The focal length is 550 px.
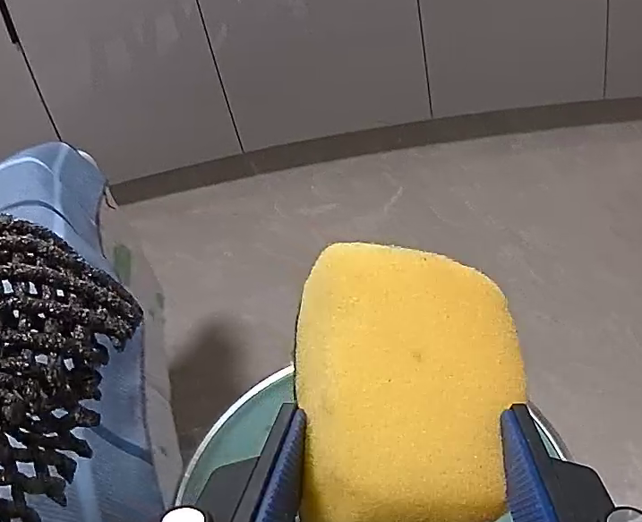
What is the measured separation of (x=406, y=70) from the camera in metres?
1.107

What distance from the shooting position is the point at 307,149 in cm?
124.9

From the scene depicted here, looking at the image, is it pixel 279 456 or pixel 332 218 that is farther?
pixel 332 218

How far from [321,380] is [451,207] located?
0.992 meters

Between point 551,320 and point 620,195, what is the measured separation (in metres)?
0.371

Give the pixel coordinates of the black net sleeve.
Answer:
(13,376)

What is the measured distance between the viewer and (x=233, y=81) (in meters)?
1.128

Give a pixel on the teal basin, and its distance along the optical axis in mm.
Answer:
(237, 439), 318 mm

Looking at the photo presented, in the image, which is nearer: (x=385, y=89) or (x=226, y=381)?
(x=226, y=381)

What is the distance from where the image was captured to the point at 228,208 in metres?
1.240

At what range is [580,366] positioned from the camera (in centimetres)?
74.0

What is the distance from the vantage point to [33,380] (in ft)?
0.425

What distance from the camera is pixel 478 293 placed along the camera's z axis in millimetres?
137

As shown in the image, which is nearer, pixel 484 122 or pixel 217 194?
pixel 484 122

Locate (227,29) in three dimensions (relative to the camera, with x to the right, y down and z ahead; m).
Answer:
(-0.200, -0.470, 1.052)

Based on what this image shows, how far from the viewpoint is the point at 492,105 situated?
1153mm

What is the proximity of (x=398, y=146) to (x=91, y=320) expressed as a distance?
1154mm

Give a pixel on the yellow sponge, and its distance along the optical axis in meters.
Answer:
(412, 394), 0.116 meters

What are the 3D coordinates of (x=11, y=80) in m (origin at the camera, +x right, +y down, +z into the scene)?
(-0.733, -0.419, 1.097)

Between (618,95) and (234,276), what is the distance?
94.5cm
